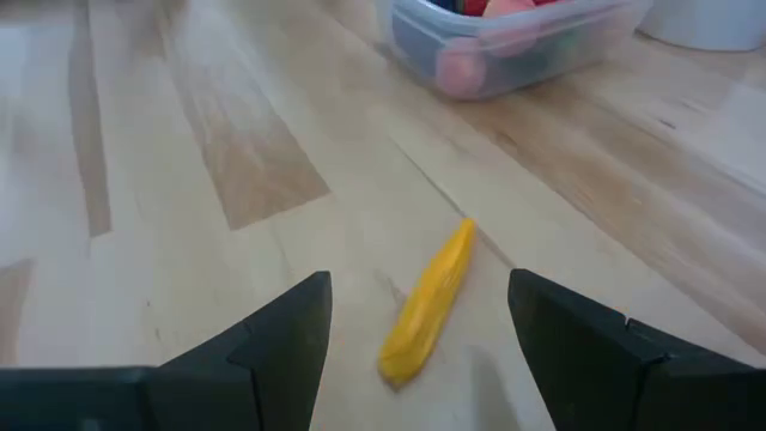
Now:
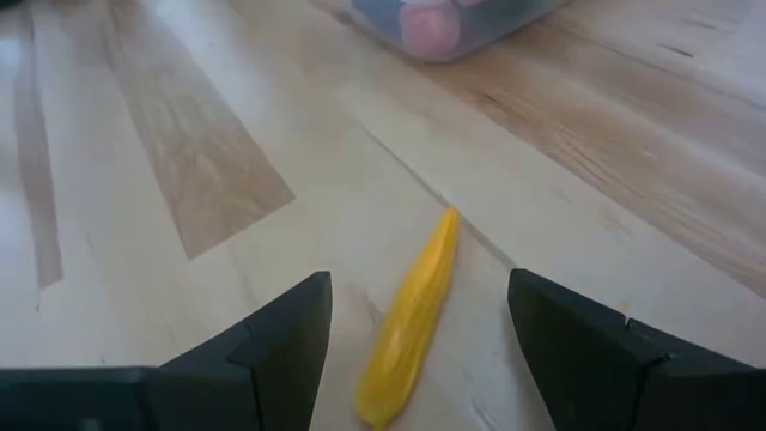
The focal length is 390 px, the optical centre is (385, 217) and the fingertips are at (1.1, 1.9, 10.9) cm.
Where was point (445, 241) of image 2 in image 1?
[464, 242]
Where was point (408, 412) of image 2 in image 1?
[424, 372]
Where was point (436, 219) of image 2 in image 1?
[455, 225]
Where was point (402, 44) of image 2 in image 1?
[435, 80]
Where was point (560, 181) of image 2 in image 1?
[563, 211]
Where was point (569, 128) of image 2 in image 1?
[573, 171]
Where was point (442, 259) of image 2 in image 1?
[460, 257]
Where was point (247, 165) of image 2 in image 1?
[288, 159]
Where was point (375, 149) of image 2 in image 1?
[404, 163]
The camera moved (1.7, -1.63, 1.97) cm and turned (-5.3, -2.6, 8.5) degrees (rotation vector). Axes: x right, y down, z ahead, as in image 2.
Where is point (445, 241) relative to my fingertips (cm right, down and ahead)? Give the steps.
Match in image 1: (464, 242)
Lens distortion: small
Without the rotation = (464, 242) rotated by (5.3, 2.6, -8.5) degrees = (483, 193)
Parallax in y = 193 - 241 = -48 px
Pixels from centre = 193 - 217 = -24 px
Depth = (focal length · move down - pixels from centre · move ahead) / parallax = (390 · (-1.63) - (-24) · 1.97) / (-48) = (-635.7 - (-47.28)) / (-48) = -588.42 / (-48) = 12.3 cm
Right of the camera = (x - centre x) · depth / focal length = (445 - 385) · 12.3 / 390 = 1.9 cm
Down from the camera = (y - centre y) · depth / focal length = (241 - 217) · 12.3 / 390 = 0.8 cm
From the fingertips = (right, down, depth) - fingertips = (1.9, 0.8, 12.3) - (1.1, 1.9, 10.9) = (0.8, -1.1, 1.4) cm
Is that point where the fingertips would close? no
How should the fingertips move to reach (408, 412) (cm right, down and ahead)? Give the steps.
Match in image 1: (424, 372)
Lens distortion: small
Without the rotation = (424, 372) rotated by (5.3, 2.6, -8.5) degrees = (460, 324)
Parallax in y = 324 - 412 = -88 px
Pixels from centre = 324 - 217 = 107 px
Depth = (focal length · move down - pixels from centre · move ahead) / parallax = (390 · (-1.63) - 107 · 1.97) / (-88) = (-635.7 - 210.79) / (-88) = -846.49 / (-88) = 9.6 cm
Right of the camera = (x - centre x) · depth / focal length = (408 - 385) · 9.6 / 390 = 0.6 cm
Down from the camera = (y - centre y) · depth / focal length = (412 - 217) · 9.6 / 390 = 4.8 cm
From the fingertips = (right, down, depth) - fingertips = (0.6, 4.8, 9.6) - (1.1, 1.9, 10.9) = (-0.5, 2.9, -1.3) cm
Is that point where the fingertips would close? no
